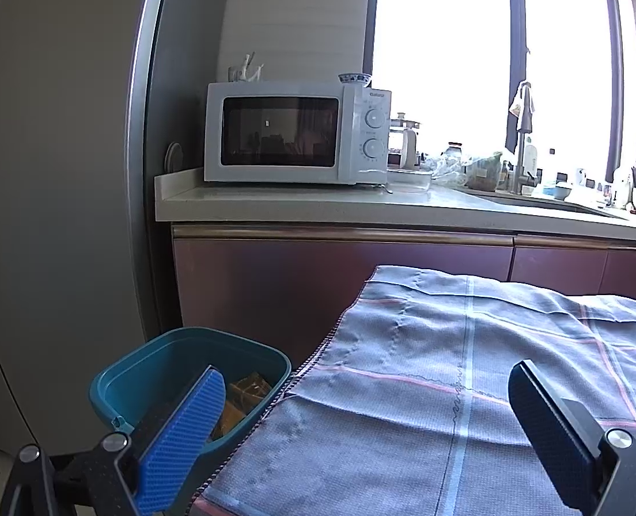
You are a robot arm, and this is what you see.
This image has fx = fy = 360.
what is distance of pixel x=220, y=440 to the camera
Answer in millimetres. 262
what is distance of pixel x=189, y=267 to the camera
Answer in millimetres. 671
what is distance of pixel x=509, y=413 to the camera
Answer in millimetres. 219
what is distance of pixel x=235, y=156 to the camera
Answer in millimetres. 817
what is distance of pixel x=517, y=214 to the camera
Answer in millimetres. 678
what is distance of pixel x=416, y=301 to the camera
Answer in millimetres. 408
